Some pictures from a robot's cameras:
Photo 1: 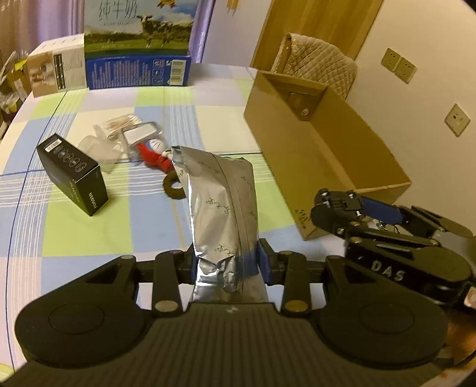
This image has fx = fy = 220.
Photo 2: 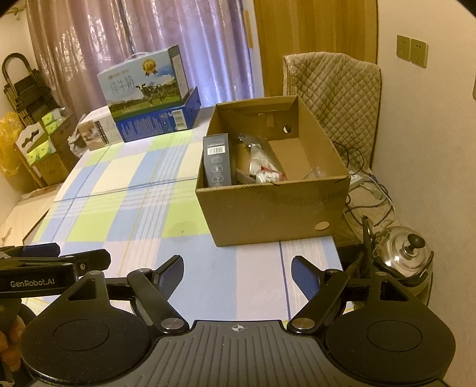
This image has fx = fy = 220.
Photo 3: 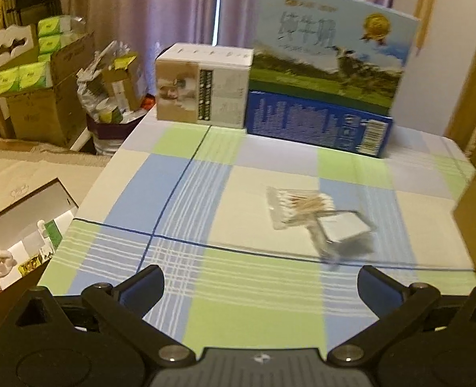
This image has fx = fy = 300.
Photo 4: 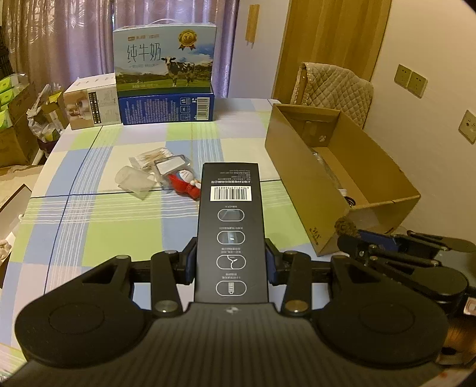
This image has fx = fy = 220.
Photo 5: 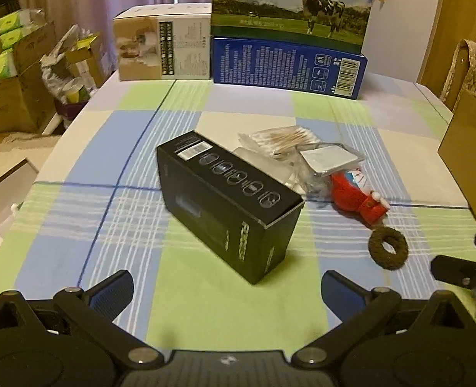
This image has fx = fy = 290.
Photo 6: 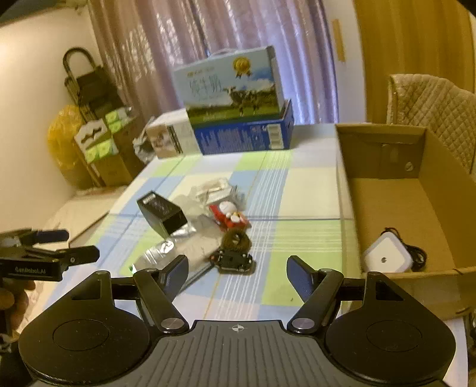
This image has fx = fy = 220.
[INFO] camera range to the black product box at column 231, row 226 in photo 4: 0.136m
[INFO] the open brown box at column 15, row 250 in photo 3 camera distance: 0.603m
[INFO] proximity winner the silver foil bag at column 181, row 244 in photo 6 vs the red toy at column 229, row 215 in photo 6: The silver foil bag
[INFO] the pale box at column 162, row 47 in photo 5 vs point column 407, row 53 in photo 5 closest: The pale box at column 162, row 47 in photo 5
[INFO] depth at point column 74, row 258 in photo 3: 0.332m
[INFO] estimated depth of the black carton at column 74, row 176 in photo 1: 0.232m
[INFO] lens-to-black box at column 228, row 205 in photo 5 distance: 0.204m
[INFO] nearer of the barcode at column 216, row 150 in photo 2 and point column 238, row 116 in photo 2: The barcode at column 216, row 150 in photo 2
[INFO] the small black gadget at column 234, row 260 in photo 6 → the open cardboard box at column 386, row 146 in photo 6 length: 0.370m
